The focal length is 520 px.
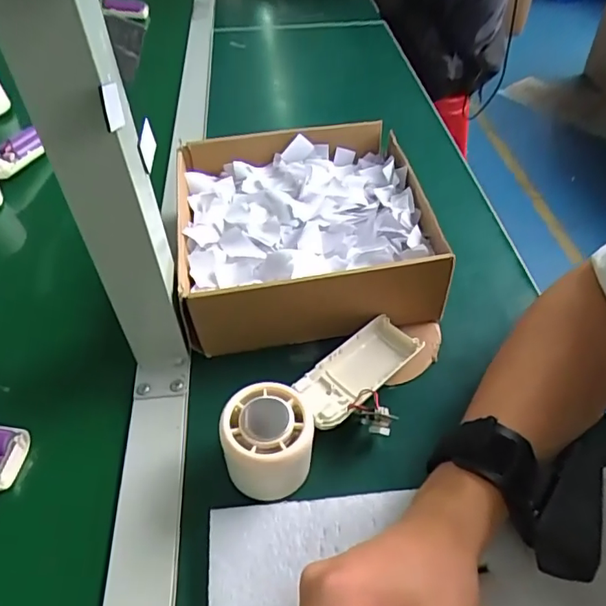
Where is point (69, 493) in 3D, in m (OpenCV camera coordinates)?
(-0.191, 0.156, 0.424)

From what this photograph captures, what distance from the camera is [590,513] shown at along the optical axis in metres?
0.283

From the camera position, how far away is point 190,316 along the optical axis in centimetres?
37.3

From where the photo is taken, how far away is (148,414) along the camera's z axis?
37.9 centimetres

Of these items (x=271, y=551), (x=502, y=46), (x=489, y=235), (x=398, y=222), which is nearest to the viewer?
(x=271, y=551)

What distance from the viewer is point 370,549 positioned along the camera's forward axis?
254 millimetres

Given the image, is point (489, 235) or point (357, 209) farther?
point (489, 235)

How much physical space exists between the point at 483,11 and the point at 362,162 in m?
0.941

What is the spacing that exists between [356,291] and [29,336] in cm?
55.2

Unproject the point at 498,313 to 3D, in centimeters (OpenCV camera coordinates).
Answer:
(16.6, 0.9, 44.0)

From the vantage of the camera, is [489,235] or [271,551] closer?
[271,551]

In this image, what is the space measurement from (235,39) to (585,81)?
6.533 feet

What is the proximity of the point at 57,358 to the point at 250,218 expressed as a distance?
46.7 cm

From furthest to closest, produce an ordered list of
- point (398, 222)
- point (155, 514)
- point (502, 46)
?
point (502, 46)
point (398, 222)
point (155, 514)

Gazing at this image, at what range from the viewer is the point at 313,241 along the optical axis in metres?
0.414

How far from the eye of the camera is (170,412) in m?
0.379

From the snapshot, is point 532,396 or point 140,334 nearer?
point 532,396

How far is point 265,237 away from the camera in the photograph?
42.0 cm

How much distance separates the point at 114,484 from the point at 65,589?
0.085m

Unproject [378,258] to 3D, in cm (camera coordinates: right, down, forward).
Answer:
(5.8, -3.5, 40.3)

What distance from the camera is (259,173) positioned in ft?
1.589

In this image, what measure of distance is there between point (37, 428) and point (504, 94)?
2.005 metres

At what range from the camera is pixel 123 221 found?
30.3cm
